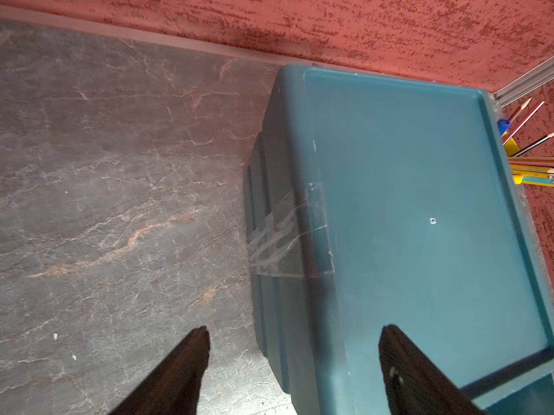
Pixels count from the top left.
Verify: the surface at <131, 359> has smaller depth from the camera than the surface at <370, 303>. No.
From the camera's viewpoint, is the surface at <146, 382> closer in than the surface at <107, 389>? Yes.
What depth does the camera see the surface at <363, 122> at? 150 mm.
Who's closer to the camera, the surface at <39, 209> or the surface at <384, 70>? The surface at <39, 209>.
